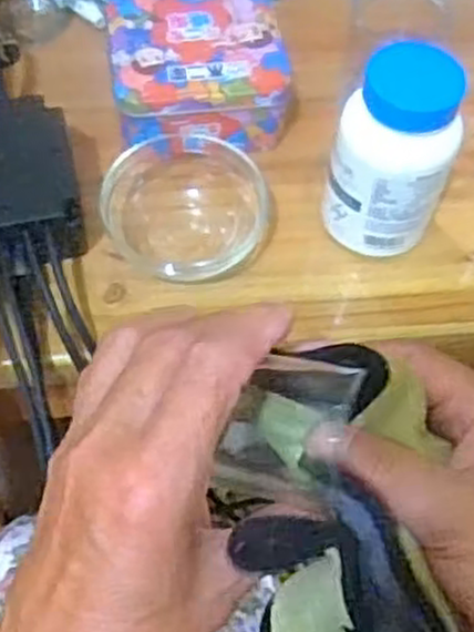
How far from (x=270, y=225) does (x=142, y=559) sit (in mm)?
273

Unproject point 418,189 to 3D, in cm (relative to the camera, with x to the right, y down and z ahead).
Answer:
(9.1, -6.4, 43.0)

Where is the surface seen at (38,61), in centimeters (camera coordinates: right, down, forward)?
(-13.0, -16.6, 55.1)

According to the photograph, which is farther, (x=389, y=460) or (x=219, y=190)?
(x=219, y=190)

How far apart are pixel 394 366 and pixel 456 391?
24mm

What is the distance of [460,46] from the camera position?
0.582 meters

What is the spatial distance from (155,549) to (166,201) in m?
0.275

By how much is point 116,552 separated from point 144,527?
1.1 cm

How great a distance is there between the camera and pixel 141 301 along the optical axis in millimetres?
462

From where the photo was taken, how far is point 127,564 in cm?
24.7

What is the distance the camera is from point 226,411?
0.841 ft

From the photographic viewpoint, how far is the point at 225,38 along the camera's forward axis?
19.53 inches

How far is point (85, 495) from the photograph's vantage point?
0.253 m

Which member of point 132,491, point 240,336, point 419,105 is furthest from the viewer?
point 419,105

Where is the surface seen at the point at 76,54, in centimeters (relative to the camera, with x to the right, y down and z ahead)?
(-10.5, -17.1, 55.5)

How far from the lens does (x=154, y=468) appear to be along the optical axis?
0.245m

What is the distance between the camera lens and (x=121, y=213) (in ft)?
1.582

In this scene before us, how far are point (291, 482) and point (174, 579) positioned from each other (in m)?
0.064

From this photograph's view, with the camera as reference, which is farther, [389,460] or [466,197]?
[466,197]

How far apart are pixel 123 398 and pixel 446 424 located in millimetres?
120

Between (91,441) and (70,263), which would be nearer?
(91,441)

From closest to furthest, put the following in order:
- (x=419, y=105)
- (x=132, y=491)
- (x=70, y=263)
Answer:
(x=132, y=491) < (x=419, y=105) < (x=70, y=263)

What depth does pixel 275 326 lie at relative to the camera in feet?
0.909
